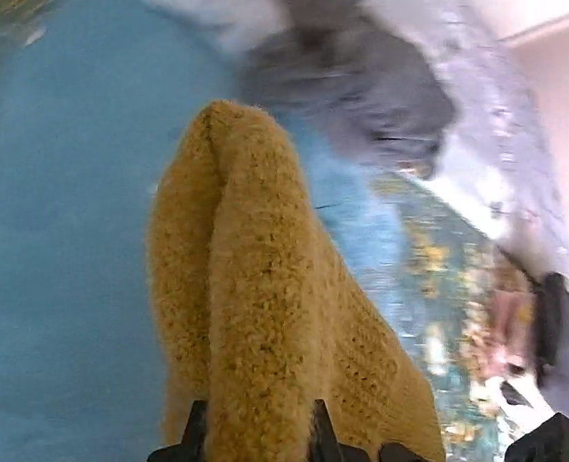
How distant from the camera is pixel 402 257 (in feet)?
2.082

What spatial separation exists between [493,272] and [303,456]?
912mm

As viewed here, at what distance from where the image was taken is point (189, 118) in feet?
1.423

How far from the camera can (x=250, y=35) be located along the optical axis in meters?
0.505

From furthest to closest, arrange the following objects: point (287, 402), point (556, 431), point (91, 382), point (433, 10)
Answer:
1. point (433, 10)
2. point (91, 382)
3. point (556, 431)
4. point (287, 402)

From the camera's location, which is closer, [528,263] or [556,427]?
[556,427]

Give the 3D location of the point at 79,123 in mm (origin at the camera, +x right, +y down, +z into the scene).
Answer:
(-185, -104, 355)

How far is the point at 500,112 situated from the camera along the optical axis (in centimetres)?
102.6

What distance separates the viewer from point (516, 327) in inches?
28.49

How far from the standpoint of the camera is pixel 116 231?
36.5 centimetres

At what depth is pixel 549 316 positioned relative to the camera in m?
0.675

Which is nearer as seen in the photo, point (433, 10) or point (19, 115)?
point (19, 115)

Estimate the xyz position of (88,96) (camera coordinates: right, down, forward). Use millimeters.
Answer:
(-181, -132, 364)

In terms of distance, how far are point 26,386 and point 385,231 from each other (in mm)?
503

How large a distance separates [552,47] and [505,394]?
1.486m

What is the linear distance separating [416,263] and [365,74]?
0.992 feet

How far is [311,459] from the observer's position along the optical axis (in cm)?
9.2

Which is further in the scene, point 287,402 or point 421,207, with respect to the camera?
point 421,207

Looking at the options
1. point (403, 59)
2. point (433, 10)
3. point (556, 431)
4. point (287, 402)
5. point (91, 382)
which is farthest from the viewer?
point (433, 10)

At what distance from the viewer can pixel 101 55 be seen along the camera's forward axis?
37.6 centimetres

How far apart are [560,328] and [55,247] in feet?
2.609

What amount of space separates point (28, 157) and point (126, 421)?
244mm

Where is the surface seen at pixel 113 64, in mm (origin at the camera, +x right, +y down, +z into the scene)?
(-165, -171, 383)
